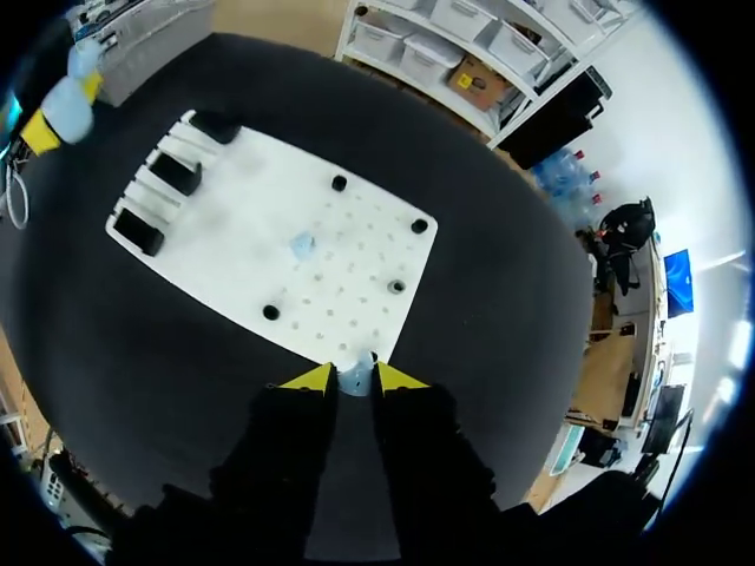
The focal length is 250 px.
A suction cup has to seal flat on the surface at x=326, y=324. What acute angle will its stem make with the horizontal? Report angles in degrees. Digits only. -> 89
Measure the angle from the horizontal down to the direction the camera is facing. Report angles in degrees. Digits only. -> 70
